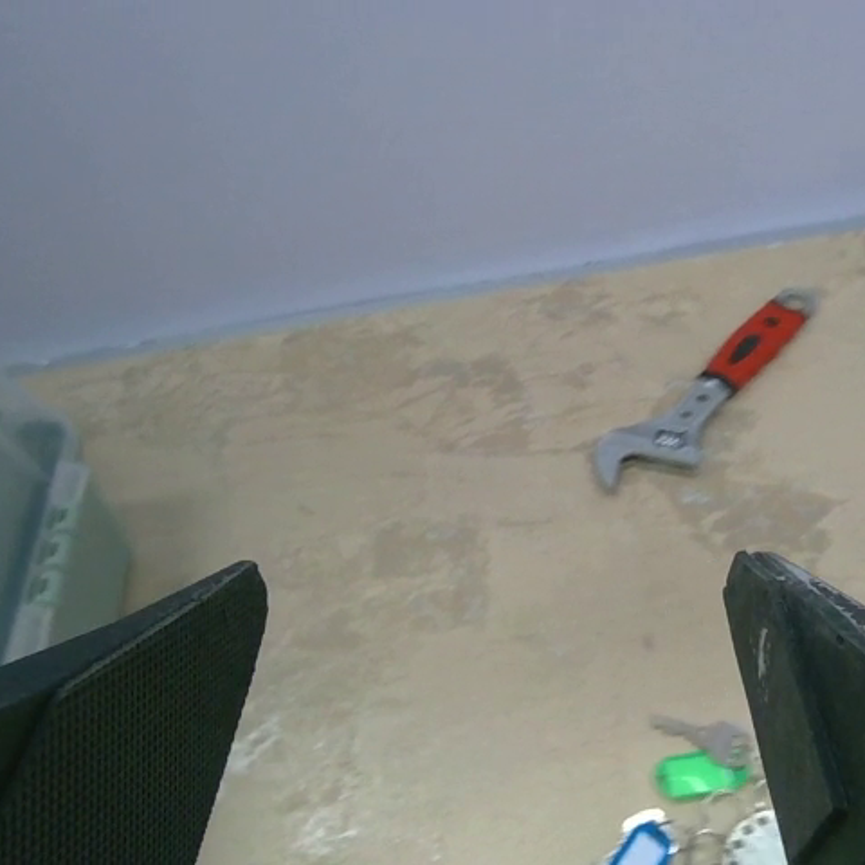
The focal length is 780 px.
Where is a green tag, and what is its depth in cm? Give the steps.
Pixel: (687, 773)
Opposite edges: (659, 781), (740, 767)
Apparent span = sqrt((740 - 659)^2 + (781 - 767)^2) = 82 px
Real span: about 4.3 cm
Depth = focal length * real span / apparent span = 780 * 4.3 / 82 = 40.9 cm
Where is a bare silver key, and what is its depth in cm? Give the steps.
Pixel: (719, 737)
Opposite edges: (650, 719), (746, 750)
Apparent span = sqrt((746 - 650)^2 + (750 - 719)^2) = 101 px
Real span: about 5.2 cm
Depth = focal length * real span / apparent span = 780 * 5.2 / 101 = 40.2 cm
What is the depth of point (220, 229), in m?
0.59
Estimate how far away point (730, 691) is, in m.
0.43
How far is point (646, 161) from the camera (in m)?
0.63
